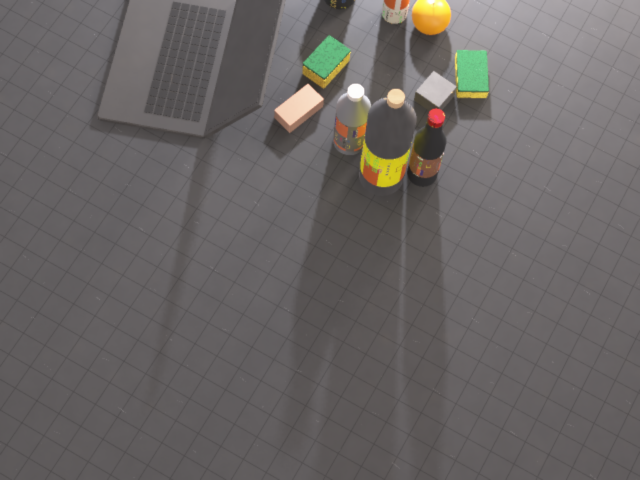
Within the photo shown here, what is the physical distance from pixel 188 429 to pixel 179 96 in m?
0.676

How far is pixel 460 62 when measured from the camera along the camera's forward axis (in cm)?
261.4

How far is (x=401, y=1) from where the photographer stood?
260.0 cm

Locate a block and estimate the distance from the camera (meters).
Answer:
(298, 108), 2.555 meters

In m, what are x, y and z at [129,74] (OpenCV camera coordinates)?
(-0.381, -0.331, 2.592)

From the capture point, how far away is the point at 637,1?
8.937ft

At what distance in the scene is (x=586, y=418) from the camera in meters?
2.358

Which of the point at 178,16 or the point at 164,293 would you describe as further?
the point at 178,16

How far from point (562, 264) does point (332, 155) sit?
49.4cm

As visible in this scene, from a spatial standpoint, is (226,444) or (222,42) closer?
(226,444)

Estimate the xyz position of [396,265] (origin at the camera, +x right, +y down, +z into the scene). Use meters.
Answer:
(0.145, 0.048, 2.463)

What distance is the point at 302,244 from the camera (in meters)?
2.473

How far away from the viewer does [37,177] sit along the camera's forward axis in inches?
98.70

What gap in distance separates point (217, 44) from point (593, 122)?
775mm

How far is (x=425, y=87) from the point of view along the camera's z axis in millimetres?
2579

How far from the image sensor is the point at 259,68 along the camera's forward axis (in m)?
2.446

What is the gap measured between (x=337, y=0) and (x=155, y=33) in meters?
0.377

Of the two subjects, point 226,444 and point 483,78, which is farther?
point 483,78
